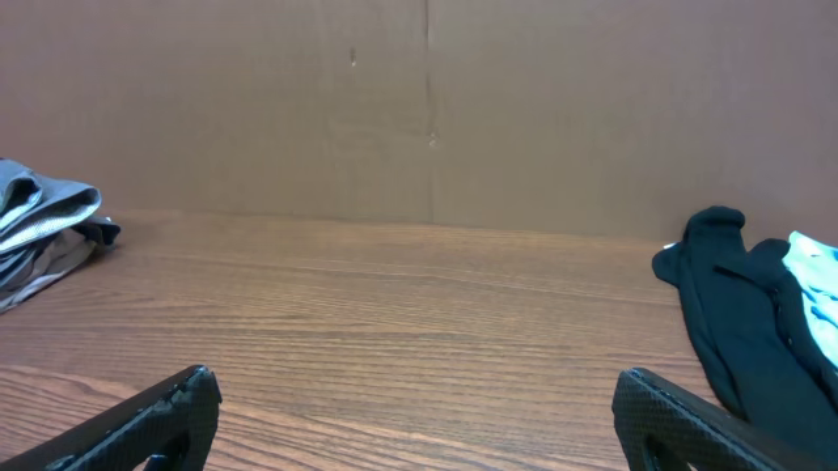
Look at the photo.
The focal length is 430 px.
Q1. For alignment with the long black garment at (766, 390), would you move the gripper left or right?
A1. right

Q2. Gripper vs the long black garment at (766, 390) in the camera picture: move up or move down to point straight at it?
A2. down

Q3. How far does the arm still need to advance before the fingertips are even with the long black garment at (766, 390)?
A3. 6.4 inches

